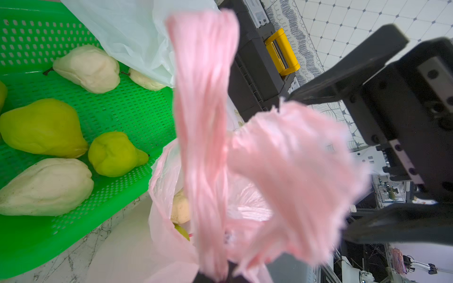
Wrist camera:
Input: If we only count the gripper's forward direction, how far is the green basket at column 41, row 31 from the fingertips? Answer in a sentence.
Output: Ignoring sideways offset, the green basket at column 41, row 31 is ahead of the fingertips along the approach axis by 8 inches.
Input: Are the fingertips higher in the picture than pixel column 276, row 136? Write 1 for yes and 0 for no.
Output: 0.
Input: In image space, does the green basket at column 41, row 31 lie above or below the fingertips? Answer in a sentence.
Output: In the picture, the green basket at column 41, row 31 is above the fingertips.
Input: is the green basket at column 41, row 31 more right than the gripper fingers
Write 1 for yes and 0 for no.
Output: 0
